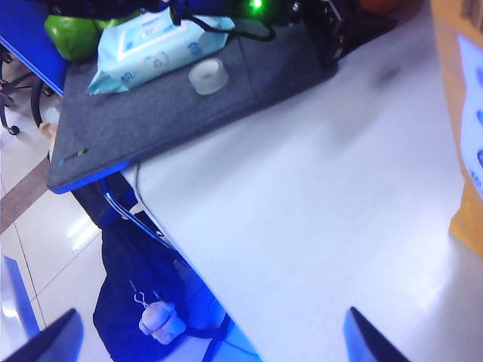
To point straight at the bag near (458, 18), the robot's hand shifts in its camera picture up.
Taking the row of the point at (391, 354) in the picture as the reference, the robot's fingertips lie above it.
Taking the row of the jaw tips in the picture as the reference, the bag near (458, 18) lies above it.
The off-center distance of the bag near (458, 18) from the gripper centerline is 6.9 cm right.
